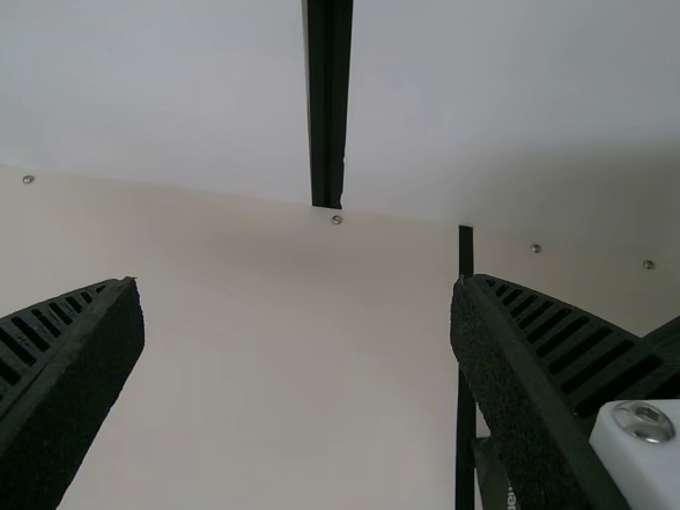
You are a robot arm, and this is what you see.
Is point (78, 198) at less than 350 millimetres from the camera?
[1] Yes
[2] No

[2] No

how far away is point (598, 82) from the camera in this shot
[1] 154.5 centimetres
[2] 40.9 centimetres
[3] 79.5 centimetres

[2] 40.9 centimetres

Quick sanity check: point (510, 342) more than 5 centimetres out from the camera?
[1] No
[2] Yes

[2] Yes

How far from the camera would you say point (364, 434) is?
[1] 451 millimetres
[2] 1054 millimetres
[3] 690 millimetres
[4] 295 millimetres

[1] 451 millimetres

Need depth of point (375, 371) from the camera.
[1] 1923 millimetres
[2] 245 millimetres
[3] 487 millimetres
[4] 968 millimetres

[3] 487 millimetres

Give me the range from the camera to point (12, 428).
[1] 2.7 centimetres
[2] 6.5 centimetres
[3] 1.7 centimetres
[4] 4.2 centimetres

[2] 6.5 centimetres

